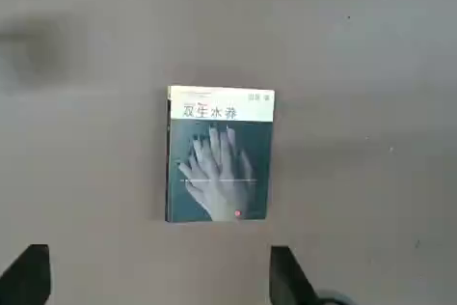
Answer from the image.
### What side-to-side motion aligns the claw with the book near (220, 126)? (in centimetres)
6.0 cm to the right

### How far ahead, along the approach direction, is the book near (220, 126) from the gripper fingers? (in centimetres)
about 42.9 cm

